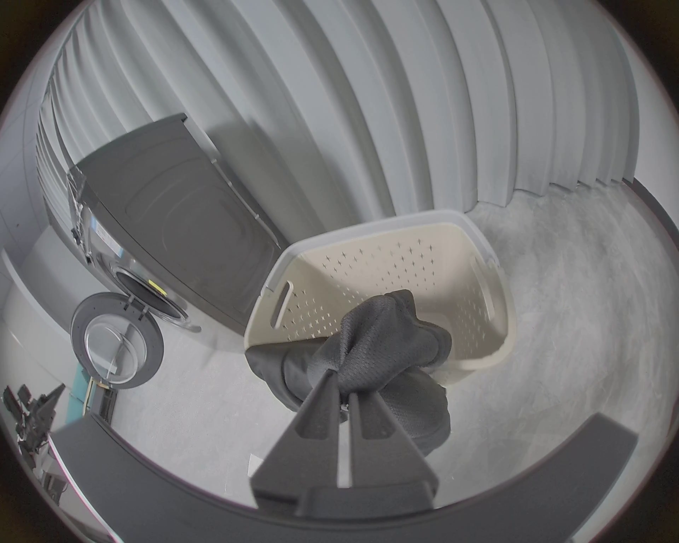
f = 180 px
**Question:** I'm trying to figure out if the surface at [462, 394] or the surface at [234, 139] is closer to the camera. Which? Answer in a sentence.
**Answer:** Pretty sure it's the surface at [462, 394].

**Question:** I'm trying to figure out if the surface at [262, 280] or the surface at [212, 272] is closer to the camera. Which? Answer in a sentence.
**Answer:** Pretty sure it's the surface at [212, 272].

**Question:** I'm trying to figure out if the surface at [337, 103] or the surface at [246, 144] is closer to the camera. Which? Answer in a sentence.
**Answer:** Pretty sure it's the surface at [337, 103].

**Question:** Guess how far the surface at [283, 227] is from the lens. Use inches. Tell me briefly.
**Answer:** Maybe 33.0 inches.

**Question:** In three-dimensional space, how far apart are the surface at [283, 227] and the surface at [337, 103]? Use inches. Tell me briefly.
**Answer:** Estimated: 22.3 inches.

